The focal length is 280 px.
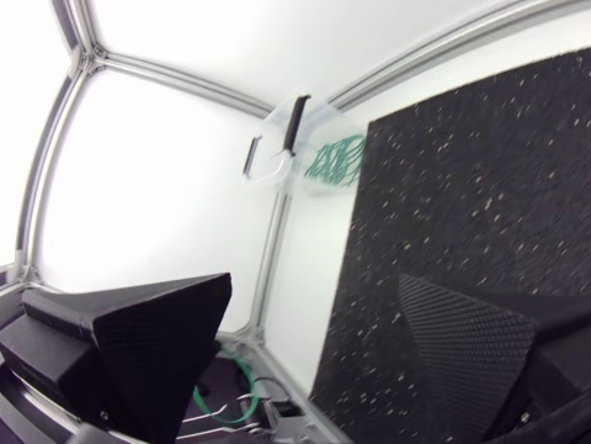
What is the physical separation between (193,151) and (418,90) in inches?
24.37

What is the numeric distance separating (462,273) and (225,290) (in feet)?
0.97

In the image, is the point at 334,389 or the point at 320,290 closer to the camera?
the point at 334,389

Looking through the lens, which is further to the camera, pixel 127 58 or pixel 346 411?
pixel 127 58

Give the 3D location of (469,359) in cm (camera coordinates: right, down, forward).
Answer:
(4.2, 3.5, 5.4)

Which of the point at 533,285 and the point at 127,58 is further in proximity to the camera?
the point at 127,58

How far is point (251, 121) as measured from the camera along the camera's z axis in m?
0.82

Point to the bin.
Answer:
(304, 147)

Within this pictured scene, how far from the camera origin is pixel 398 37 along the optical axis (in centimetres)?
43.0

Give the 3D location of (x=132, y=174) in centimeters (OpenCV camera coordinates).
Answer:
(-47.5, -13.0, 70.5)

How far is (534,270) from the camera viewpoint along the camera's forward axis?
202 millimetres

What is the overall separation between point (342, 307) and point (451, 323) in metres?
0.47

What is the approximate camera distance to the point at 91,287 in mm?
664

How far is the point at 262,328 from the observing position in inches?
33.06

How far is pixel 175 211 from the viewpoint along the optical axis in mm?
756

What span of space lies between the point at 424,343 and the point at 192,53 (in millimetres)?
824

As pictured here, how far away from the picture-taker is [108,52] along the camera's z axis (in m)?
0.62

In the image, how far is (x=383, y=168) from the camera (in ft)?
1.58
